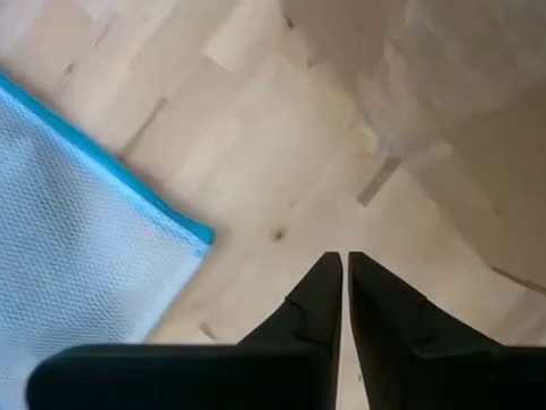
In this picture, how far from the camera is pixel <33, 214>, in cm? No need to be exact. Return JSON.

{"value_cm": 30}

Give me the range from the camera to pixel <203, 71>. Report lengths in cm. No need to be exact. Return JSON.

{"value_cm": 31}

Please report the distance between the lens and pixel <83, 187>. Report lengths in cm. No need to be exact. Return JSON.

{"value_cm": 31}

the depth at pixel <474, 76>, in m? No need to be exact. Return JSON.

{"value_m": 0.28}

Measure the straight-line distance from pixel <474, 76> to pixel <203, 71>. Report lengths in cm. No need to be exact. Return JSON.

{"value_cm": 22}

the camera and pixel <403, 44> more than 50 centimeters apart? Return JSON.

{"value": false}

